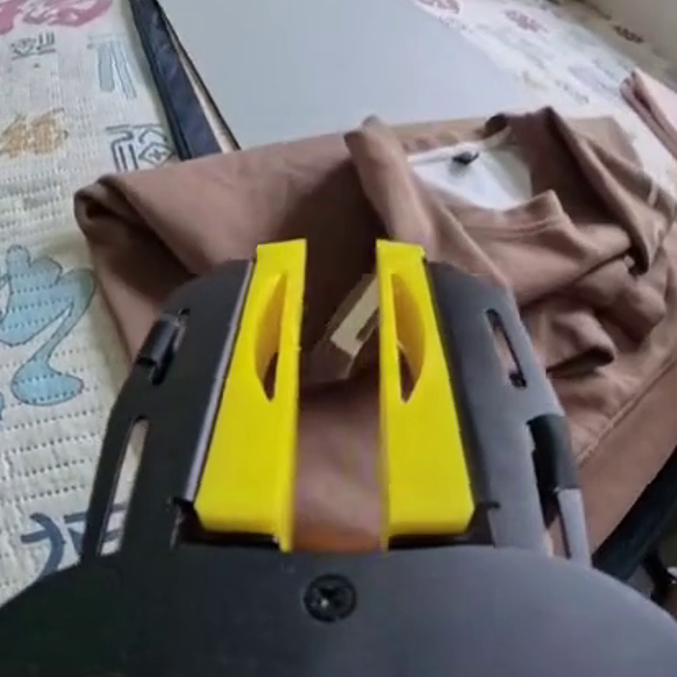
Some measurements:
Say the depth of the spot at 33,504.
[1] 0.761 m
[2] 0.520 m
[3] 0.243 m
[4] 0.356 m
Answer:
3
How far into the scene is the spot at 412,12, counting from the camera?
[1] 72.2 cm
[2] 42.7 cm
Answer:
1
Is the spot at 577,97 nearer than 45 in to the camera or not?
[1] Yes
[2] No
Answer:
1
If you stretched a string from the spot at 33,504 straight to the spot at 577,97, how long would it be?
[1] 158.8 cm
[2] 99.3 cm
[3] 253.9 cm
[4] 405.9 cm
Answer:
2
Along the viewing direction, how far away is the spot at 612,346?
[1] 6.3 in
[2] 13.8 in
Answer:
2
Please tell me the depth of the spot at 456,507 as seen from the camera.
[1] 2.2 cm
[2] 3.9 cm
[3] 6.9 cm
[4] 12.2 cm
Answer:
3
